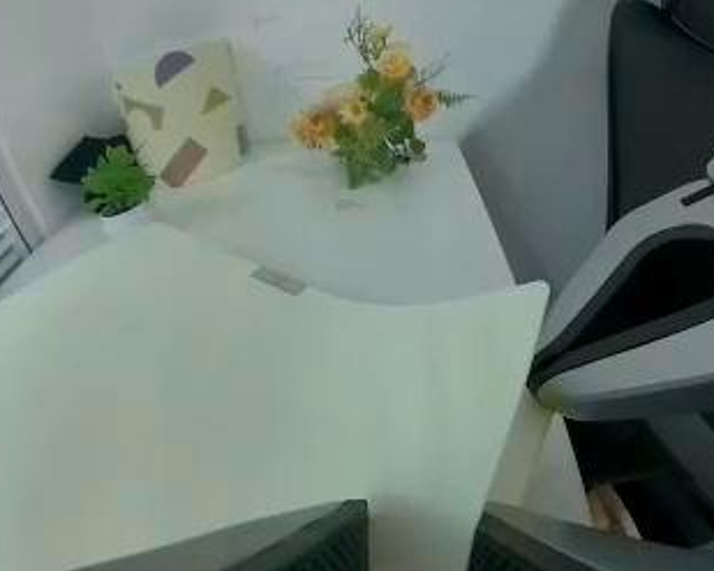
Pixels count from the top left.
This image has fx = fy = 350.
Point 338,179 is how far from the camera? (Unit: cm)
The depth of point 338,179 is 44.9 cm.
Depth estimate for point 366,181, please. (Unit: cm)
From the viewpoint of this photo, point 366,181 is 43.2 cm away.
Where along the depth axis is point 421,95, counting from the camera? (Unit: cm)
Point 421,95 has a depth from the camera of 36.2 cm.
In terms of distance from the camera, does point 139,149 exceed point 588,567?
yes
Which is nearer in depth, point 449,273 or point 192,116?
Of point 449,273 and point 192,116, the shallower in depth is point 449,273.
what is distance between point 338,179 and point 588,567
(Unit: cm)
The actual distance between point 338,179 and point 588,567 is close to 45.2 cm.
